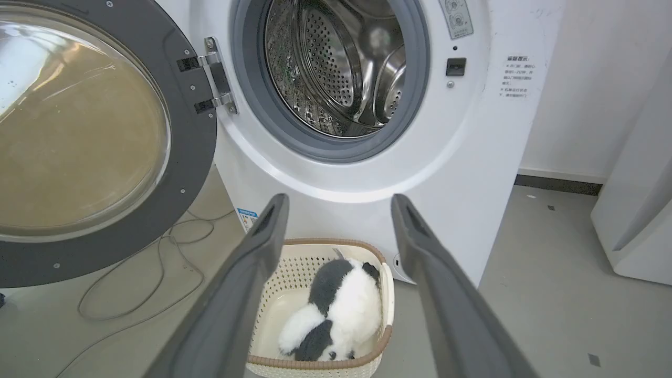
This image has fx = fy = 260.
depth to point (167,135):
44.2 cm
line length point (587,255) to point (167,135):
96.1 cm
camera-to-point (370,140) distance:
43.8 cm
